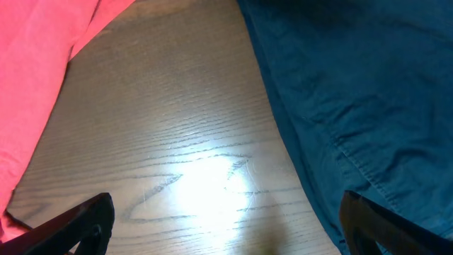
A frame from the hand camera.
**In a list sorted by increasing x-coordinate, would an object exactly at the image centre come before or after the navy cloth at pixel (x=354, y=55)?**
Before

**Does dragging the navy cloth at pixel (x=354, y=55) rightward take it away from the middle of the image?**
Yes

